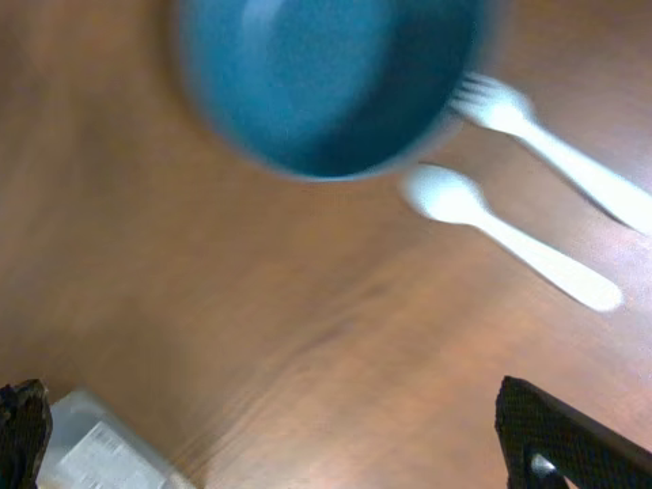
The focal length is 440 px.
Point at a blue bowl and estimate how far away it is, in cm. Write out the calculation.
Position in the image: (322, 76)
Endpoints: (190, 90), (453, 90)
Apparent size = 453 - 190 = 263 px
Actual size: about 18.4 cm
Distance from the camera = focal length * actual size / apparent size = 440 * 18.4 / 263 = 30.8 cm
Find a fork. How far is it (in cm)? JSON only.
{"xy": [491, 103], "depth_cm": 27.9}
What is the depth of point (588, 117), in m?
0.275
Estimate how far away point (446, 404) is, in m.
0.342
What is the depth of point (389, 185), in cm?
31.4
